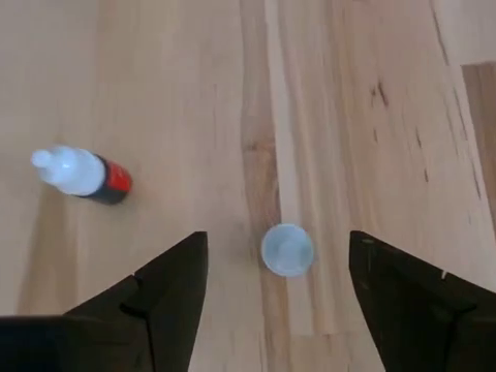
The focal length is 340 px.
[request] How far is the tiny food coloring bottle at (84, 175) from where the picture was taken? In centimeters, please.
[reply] Approximately 12.1 cm.
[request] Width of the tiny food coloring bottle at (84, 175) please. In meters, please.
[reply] Approximately 0.017 m.
